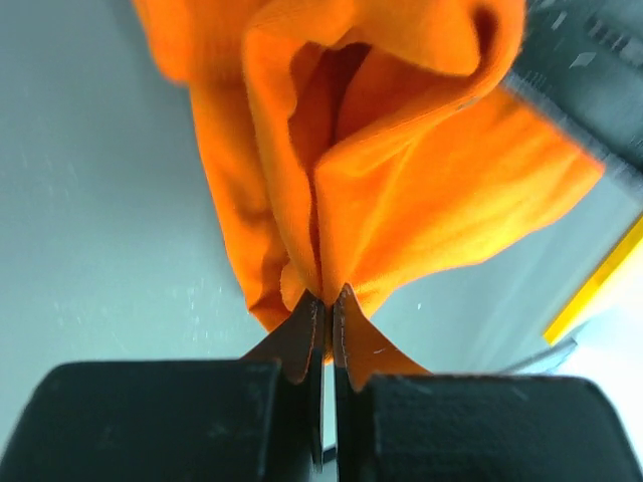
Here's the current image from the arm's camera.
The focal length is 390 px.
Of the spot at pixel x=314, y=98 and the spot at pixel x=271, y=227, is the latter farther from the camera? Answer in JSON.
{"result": true}
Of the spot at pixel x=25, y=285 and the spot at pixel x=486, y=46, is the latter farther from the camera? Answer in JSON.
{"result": false}
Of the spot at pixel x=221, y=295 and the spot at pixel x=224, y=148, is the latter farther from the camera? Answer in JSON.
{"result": false}
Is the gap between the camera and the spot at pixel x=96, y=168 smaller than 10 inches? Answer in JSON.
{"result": true}
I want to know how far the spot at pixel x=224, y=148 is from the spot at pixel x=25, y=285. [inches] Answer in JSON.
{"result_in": 3.4}
